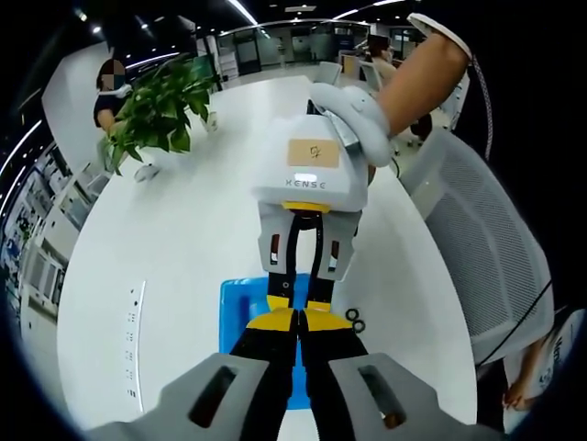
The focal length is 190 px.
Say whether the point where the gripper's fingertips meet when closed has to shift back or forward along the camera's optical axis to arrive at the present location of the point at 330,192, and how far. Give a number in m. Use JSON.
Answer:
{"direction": "back", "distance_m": 0.025}

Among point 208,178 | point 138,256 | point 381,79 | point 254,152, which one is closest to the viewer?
point 138,256

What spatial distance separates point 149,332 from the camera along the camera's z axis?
229mm

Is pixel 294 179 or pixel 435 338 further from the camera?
pixel 435 338

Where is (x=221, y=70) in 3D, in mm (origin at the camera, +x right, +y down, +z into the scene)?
(-2270, -4574, 4194)

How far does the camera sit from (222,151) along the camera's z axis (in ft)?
1.805

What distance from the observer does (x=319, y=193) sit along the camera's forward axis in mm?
92

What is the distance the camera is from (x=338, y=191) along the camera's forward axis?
0.296 ft

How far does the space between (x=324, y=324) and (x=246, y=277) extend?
231 mm

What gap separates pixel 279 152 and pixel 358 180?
0.043m

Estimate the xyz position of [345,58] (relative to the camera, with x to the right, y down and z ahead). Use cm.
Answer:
(128.1, -428.4, 361.3)

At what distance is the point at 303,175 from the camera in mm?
91

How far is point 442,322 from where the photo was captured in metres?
0.204

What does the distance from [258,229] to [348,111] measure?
288 mm

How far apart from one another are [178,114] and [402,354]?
635 millimetres

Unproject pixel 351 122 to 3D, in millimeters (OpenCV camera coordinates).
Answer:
(29, -52, 89)

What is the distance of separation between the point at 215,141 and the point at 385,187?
0.566m

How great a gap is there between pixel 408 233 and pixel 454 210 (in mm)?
121

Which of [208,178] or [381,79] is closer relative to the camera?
[208,178]

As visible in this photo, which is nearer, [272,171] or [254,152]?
[272,171]

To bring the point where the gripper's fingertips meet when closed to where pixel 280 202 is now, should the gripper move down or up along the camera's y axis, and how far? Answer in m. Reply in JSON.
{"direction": "up", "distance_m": 0.069}

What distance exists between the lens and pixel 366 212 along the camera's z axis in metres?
0.348

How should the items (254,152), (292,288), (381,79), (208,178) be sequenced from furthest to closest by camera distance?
1. (381,79)
2. (254,152)
3. (208,178)
4. (292,288)

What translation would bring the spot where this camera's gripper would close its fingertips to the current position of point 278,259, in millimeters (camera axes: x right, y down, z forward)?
(-19, -26, 47)

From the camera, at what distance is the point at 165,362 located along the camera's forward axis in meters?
0.198

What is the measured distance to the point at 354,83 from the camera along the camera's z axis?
3.433 metres

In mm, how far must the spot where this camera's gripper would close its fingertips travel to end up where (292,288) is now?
51
